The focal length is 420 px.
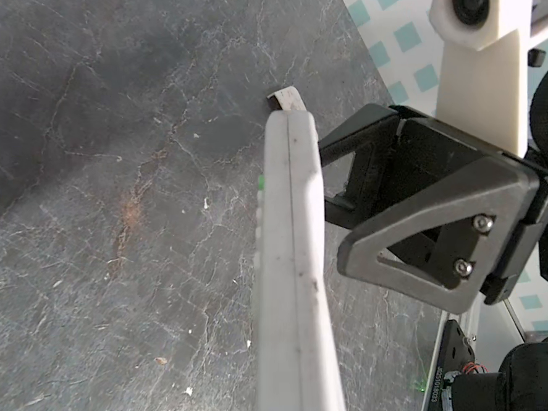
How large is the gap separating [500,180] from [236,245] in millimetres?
189

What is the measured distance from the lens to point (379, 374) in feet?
1.25

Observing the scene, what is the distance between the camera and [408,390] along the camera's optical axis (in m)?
0.41

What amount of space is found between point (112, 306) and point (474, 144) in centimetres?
19.8

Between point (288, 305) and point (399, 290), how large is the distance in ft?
0.32

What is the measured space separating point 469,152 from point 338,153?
59mm

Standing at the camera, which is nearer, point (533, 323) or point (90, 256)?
point (90, 256)

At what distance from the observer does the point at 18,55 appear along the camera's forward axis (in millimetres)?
233

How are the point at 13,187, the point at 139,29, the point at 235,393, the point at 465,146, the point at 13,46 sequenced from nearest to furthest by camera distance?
the point at 465,146, the point at 13,187, the point at 13,46, the point at 235,393, the point at 139,29

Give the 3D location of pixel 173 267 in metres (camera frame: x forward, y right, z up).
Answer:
(0.261, -0.061, -0.037)

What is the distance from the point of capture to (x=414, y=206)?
6.12 inches

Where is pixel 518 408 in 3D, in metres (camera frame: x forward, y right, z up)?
(0.367, 0.233, -0.180)

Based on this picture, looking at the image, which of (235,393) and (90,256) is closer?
(90,256)

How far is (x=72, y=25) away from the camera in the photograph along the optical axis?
26.1 centimetres

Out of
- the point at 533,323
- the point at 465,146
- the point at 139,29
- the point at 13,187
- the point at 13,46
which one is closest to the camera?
the point at 465,146

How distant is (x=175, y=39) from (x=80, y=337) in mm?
205

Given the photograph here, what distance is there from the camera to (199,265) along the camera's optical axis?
275 millimetres

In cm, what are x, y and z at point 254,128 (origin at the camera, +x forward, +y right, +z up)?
(35.1, -1.4, 5.9)

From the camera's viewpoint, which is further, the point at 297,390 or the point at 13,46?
the point at 13,46

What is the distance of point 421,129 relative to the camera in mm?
200

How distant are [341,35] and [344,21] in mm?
26

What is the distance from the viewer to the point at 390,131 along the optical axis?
0.21 metres

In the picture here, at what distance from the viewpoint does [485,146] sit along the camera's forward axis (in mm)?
179
